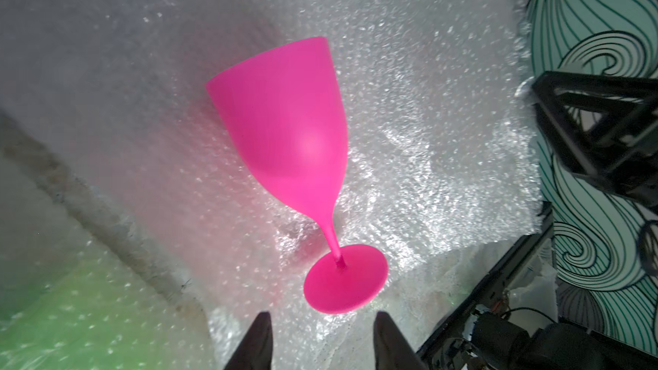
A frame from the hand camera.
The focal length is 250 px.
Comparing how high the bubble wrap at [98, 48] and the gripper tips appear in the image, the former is higher.
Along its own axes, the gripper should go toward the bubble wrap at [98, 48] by 142 millimeters left and 85 millimeters up.
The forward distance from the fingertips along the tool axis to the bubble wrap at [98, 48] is 114 millimeters.
